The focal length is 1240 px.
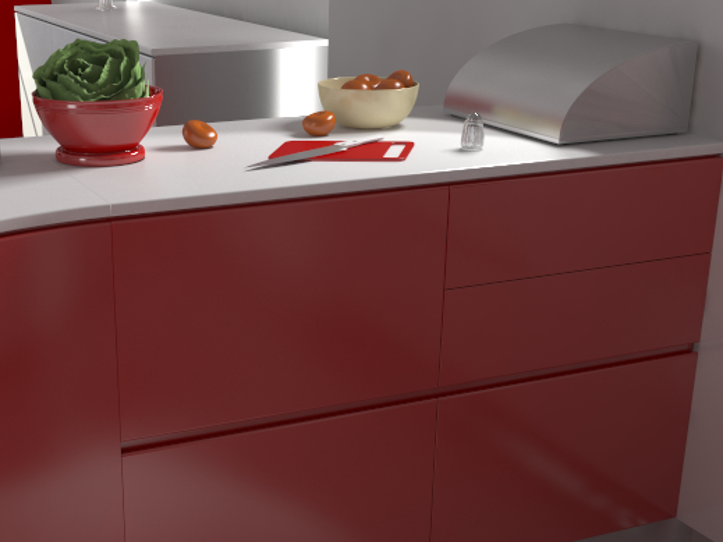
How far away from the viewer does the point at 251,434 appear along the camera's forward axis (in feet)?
6.83

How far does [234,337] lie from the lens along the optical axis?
2019 mm

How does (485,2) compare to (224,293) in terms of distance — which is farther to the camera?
(485,2)

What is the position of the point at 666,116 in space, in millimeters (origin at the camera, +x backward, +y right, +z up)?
(-2446, 574, 290)

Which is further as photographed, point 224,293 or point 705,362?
point 705,362

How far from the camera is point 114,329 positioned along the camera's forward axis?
1.91 metres

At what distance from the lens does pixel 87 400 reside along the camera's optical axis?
192 cm

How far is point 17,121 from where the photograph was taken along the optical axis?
21.7 feet

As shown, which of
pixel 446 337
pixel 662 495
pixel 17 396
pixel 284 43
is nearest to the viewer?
pixel 17 396

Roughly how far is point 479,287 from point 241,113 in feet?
6.40

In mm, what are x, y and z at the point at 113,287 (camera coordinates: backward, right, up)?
(-1895, -384, -25)

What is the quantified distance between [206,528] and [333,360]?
36cm

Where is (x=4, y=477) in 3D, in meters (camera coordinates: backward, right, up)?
(-1.85, -0.55, -0.32)

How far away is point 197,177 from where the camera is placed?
6.71 ft

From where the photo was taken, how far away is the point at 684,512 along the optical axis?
2.61 m

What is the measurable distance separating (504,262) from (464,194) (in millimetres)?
162

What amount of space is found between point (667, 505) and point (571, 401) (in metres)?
0.39

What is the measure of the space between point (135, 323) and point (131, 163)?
1.15 ft

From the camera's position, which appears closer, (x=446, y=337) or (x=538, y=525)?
(x=446, y=337)

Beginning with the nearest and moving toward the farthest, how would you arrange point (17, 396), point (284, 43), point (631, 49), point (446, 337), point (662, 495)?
point (17, 396) < point (446, 337) < point (631, 49) < point (662, 495) < point (284, 43)

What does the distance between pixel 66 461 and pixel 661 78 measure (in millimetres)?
1315

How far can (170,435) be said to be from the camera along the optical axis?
6.65 feet

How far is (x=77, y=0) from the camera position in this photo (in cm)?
612
